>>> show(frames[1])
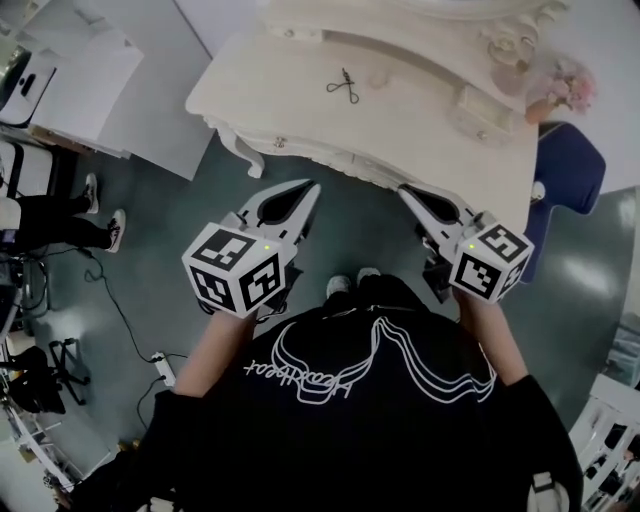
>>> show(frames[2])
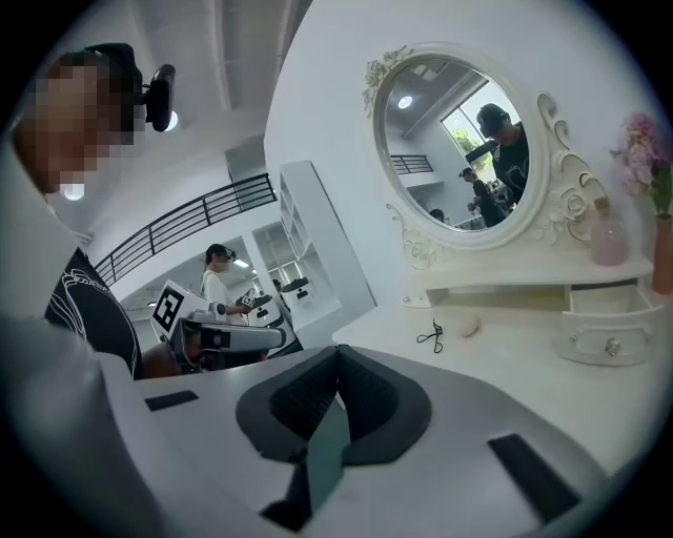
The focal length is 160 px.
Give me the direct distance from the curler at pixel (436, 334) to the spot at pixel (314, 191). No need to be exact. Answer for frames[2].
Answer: 46 in.
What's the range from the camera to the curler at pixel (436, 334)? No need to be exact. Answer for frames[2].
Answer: 14 in.
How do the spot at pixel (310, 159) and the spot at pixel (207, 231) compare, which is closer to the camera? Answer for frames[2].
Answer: The spot at pixel (310, 159).
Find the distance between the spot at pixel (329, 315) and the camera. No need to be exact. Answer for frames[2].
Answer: 42 in.
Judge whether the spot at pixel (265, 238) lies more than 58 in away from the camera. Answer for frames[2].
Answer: Yep.
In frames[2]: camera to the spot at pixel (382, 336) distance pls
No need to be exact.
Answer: 19 in.
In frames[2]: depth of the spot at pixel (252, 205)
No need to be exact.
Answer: 117 in.
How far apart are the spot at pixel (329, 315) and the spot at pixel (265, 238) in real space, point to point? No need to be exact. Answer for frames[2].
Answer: 109 in.
